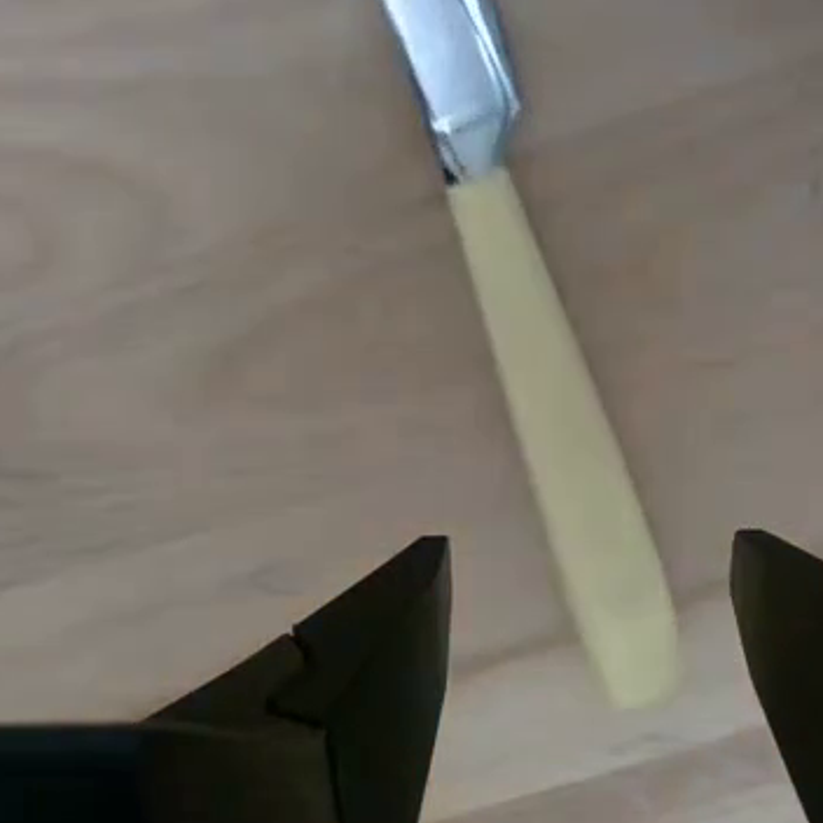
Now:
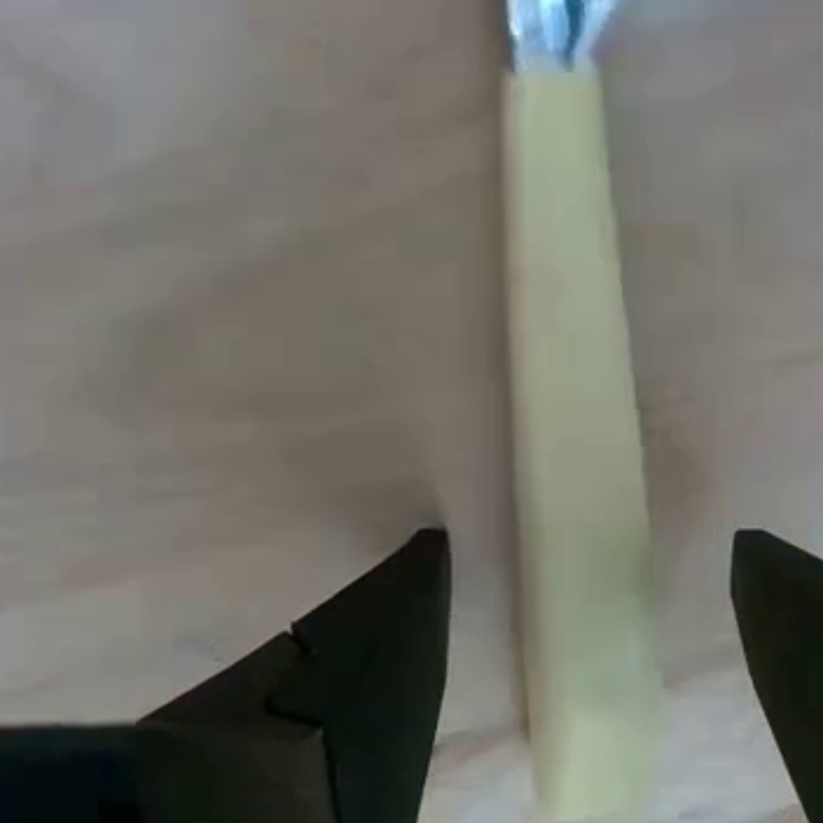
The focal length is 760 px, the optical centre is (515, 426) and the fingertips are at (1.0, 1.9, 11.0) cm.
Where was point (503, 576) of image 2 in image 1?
[531, 514]
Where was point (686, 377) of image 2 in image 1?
[637, 379]
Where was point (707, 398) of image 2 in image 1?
[655, 394]
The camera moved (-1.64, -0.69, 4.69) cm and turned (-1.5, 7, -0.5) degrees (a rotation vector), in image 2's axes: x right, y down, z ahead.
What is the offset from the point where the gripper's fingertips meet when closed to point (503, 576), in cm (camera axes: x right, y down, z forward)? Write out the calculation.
In image 1: (531, 514)
Lens distortion: small
With the camera's turn undone = (531, 514) rotated by (1.5, -7, 0.5) degrees = (437, 494)
Disparity in y = 494 - 576 = -82 px
Pixels from centre = 494 - 426 = 68 px
Depth = (focal length * move down - pixels from centre * move ahead) / disparity = (760 * (-0.69) - 68 * 4.69) / (-82) = (-524.4 - 318.92) / (-82) = -843.32 / (-82) = 10.3 cm
Right of the camera = (x - centre x) * depth / focal length = (503 - 515) * 10.3 / 760 = -0.2 cm
Down from the camera = (y - centre y) * depth / focal length = (576 - 426) * 10.3 / 760 = 2.0 cm
Offset = (right, down, depth) - fingertips = (-0.2, 2.0, 10.3) - (1.0, 1.9, 11.0) = (-1.2, 0.1, -0.7) cm
Between the fingers? yes
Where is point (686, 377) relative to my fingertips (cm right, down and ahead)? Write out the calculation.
In image 1: (637, 379)
Lens distortion: small
With the camera's turn undone = (637, 379) rotated by (1.5, -7, 0.5) degrees = (544, 360)
Disparity in x = 544 - 686 = -142 px
Pixels from centre = 544 - 515 = 29 px
Depth = (focal length * move right - pixels from centre * move ahead) / disparity = (760 * (-1.64) - 29 * 4.69) / (-142) = (-1246.4 - 136.01) / (-142) = -1382.41 / (-142) = 9.7 cm
Right of the camera = (x - centre x) * depth / focal length = (686 - 515) * 9.7 / 760 = 2.2 cm
Down from the camera = (y - centre y) * depth / focal length = (377 - 426) * 9.7 / 760 = -0.6 cm
Offset = (right, down, depth) - fingertips = (2.2, -0.6, 9.7) - (1.0, 1.9, 11.0) = (1.2, -2.5, -1.3) cm
Between the fingers? no
